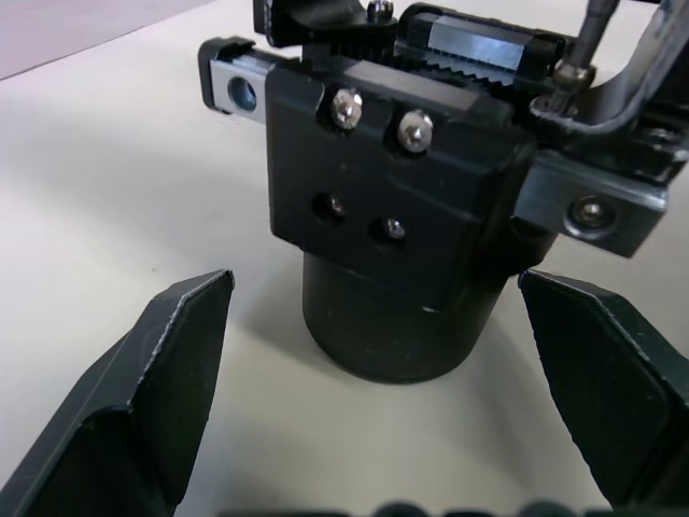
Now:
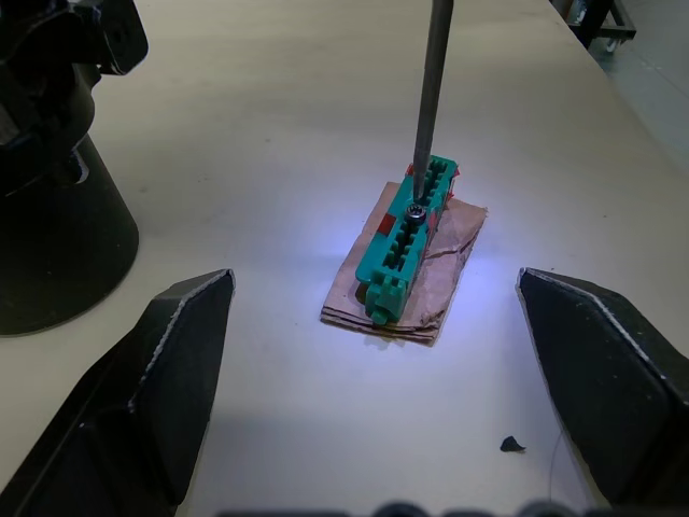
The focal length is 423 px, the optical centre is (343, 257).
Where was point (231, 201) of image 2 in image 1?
hidden
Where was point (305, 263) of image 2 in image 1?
hidden
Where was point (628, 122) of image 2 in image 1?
out of view
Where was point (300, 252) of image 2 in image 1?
hidden
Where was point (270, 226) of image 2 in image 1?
hidden
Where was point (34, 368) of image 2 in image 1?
[399, 412]
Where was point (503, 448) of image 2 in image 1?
moved
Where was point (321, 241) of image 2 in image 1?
hidden
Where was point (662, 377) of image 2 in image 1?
on the gripper
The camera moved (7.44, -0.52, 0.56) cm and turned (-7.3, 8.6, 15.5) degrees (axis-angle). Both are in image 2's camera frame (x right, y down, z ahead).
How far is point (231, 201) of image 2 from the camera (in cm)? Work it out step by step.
Match in image 1: hidden, so can't triangulate
Estimated depth ≈ 12.7 cm
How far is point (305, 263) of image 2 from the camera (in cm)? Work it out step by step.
Match in image 1: hidden, so can't triangulate
Estimated depth ≈ 11.1 cm
